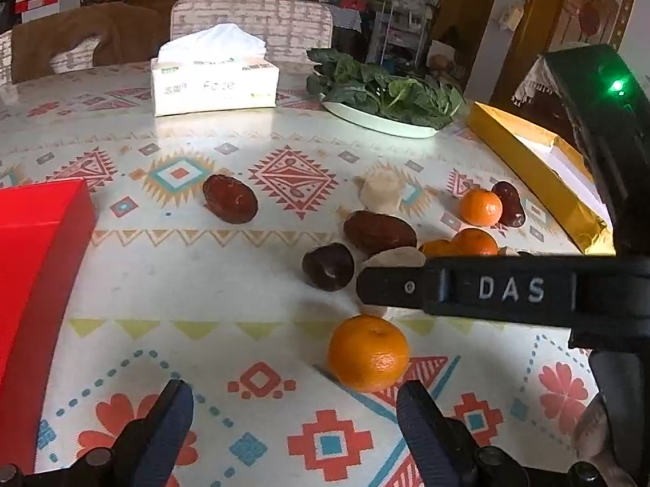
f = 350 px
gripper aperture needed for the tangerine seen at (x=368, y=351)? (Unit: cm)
3.6
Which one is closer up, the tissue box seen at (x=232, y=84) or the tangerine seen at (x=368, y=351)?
tangerine
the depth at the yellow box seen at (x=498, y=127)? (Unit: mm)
401
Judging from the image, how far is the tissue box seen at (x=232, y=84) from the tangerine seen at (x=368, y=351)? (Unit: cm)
32.7
